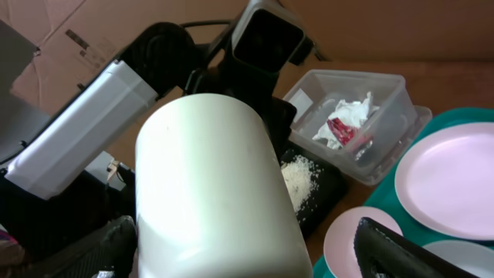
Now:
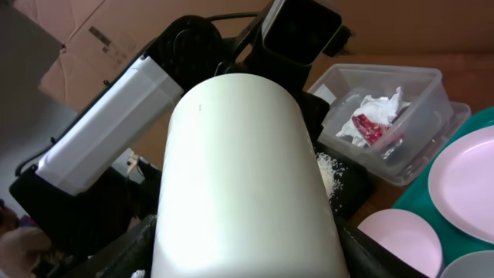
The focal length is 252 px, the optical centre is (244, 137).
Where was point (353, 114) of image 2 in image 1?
[328, 118]
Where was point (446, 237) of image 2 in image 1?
[409, 231]
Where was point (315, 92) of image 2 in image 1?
[292, 97]
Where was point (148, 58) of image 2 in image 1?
[122, 62]
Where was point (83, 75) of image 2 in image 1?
[59, 78]
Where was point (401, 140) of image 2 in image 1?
[371, 142]
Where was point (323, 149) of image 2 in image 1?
[300, 152]
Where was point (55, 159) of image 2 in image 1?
[26, 163]
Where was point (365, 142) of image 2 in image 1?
[339, 144]
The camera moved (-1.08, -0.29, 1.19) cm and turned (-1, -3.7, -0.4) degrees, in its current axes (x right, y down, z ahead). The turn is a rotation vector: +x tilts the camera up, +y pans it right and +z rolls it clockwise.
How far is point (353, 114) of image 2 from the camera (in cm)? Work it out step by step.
Same point in image 1: (328, 118)
Lens distortion: small
Without the rotation = (328, 118) rotated by (1, 3.7, 0.4) degrees = (347, 114)
Shift in x = 347 − 353 = -6 px, too small to triangulate
Depth ≈ 59.4 cm
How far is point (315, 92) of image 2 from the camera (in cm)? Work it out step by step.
Same point in image 1: (292, 97)
Lens distortion: small
Without the rotation = (292, 97) rotated by (1, 3.7, 0.4) degrees = (310, 92)
Shift in x = 310 − 315 = -5 px, too small to triangulate
Depth ≈ 68.4 cm
